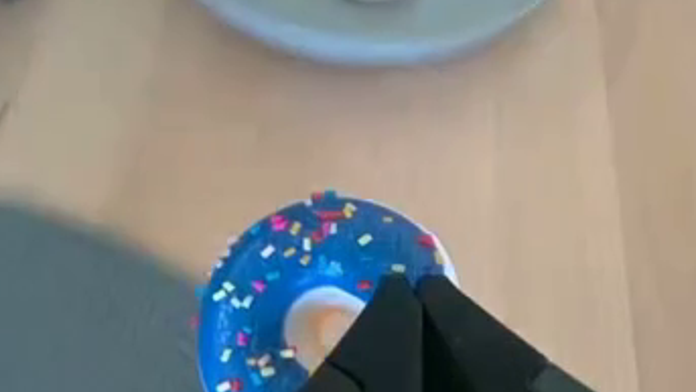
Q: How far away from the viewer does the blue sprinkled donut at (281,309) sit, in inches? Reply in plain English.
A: I'd say 4.5 inches.
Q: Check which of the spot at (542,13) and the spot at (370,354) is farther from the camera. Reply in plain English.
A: the spot at (542,13)
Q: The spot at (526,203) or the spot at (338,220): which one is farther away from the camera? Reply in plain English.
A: The spot at (526,203) is more distant.
